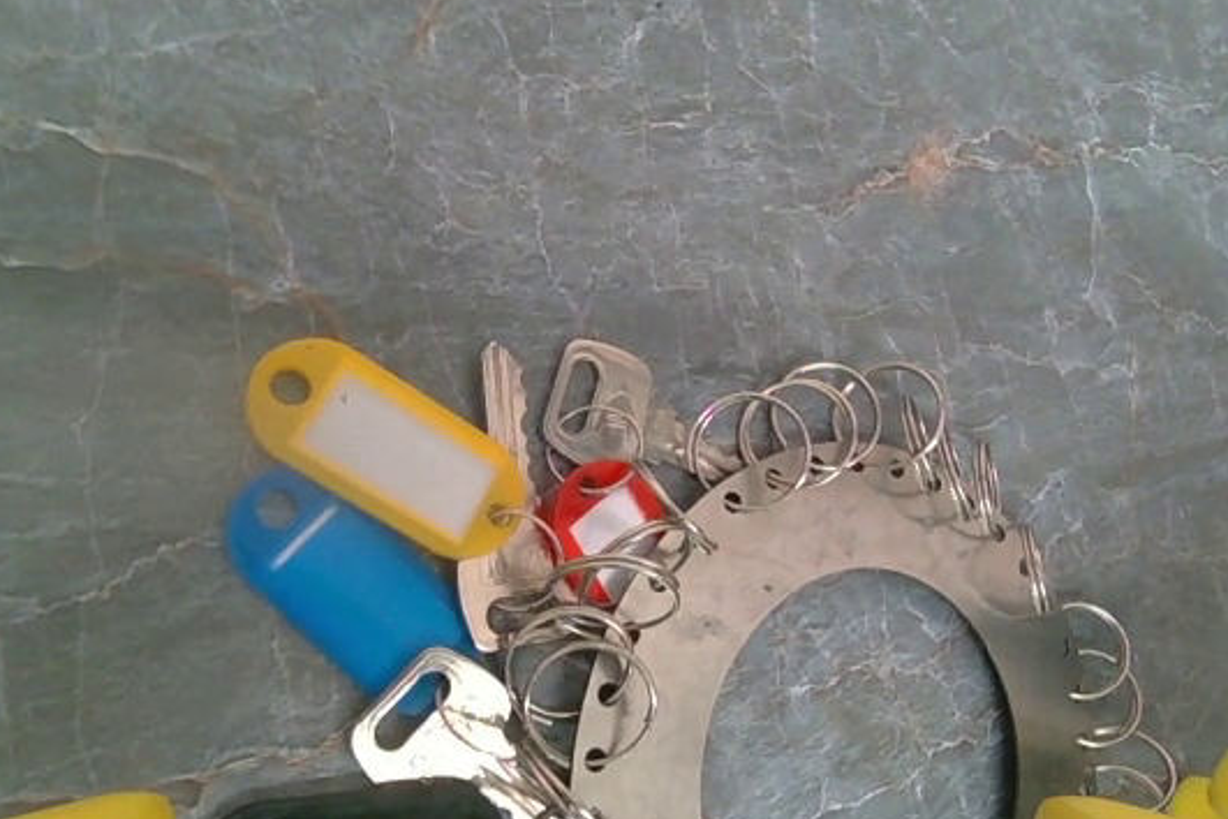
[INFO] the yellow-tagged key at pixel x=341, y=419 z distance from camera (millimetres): 145
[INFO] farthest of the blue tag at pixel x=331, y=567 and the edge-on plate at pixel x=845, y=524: edge-on plate
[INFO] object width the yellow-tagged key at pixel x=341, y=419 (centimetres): 2.1
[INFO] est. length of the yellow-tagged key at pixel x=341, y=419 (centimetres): 4.9
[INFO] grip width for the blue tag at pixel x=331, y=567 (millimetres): 22
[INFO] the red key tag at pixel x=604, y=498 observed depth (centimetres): 16.6
